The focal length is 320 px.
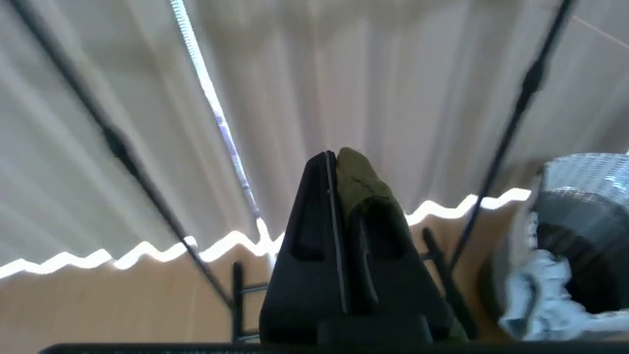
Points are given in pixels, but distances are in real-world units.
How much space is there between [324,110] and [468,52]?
35.5cm

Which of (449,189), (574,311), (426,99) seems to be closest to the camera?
(574,311)

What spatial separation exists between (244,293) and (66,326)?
63.9 centimetres

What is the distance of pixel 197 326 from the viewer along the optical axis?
3.516ft

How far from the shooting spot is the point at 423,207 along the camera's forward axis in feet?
3.846

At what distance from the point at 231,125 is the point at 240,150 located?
0.091 meters

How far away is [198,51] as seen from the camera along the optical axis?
2.185 feet

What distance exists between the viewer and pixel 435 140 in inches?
35.98

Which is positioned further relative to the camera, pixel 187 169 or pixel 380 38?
pixel 187 169

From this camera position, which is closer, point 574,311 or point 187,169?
point 574,311

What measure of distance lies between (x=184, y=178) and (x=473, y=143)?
0.870 metres

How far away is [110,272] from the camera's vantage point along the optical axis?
1.222 m

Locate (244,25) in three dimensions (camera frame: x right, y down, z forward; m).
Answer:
(-0.137, -0.305, 0.636)

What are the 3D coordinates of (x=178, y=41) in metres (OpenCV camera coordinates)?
(-0.274, -0.277, 0.646)

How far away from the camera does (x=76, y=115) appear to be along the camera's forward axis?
74.2 centimetres

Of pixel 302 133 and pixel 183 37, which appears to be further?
pixel 302 133

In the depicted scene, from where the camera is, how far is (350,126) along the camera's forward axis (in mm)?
845

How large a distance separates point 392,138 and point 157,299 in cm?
99.7

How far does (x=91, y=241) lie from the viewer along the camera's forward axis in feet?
3.683

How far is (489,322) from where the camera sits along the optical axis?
39.02 inches

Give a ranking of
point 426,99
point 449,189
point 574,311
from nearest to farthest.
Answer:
1. point 574,311
2. point 426,99
3. point 449,189

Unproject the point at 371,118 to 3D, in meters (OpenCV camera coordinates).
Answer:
(0.157, -0.153, 0.833)

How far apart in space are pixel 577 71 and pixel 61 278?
183.2 cm
